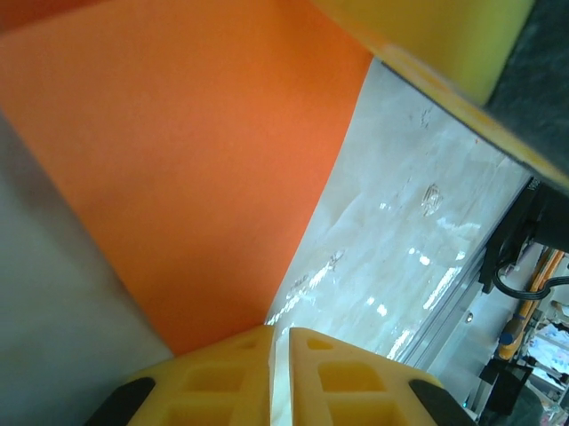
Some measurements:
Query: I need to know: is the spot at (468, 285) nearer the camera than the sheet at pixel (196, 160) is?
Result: no
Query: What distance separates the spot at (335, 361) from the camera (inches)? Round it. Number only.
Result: 3
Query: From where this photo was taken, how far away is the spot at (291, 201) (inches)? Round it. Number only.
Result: 3
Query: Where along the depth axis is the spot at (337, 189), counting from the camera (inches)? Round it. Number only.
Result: 4
